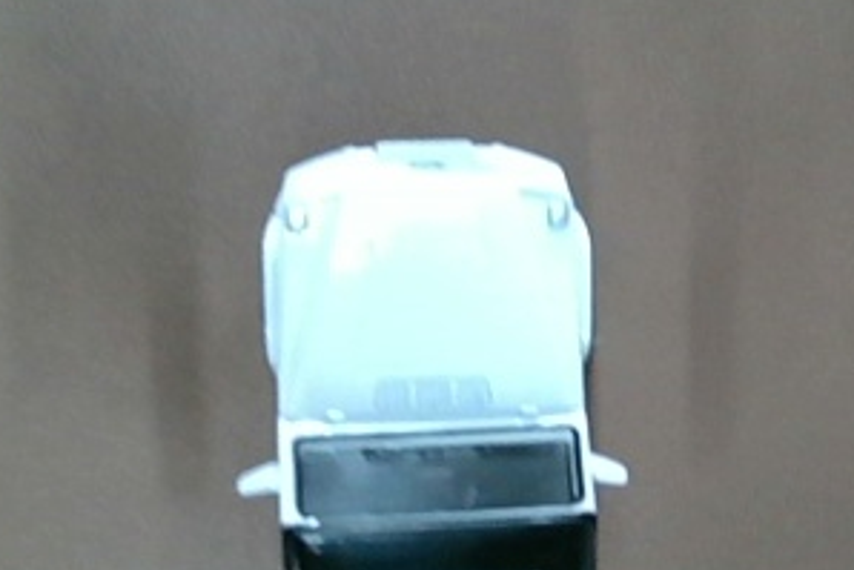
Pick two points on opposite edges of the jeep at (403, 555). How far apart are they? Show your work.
Actual size: about 4.3 cm
Endpoints: (282, 555), (594, 555)
Size in pixels = 594 - 282 = 312 px
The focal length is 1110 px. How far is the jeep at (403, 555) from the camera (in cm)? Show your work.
Distance from the camera = focal length * actual size / size in pixels = 1110 * 4.3 / 312 = 15.3 cm
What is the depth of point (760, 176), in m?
0.200
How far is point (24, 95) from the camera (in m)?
0.189
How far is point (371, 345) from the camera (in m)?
0.163
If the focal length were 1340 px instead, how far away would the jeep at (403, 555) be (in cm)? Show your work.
Distance from the camera = focal length * actual size / size in pixels = 1340 * 4.3 / 312 = 18.5 cm
